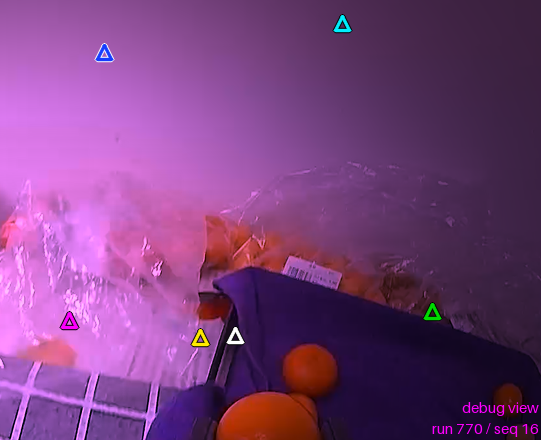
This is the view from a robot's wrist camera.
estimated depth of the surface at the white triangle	29 cm
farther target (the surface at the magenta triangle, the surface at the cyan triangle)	the surface at the cyan triangle
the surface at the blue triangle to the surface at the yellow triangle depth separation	12 cm
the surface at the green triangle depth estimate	38 cm
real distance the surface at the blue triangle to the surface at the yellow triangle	34 cm
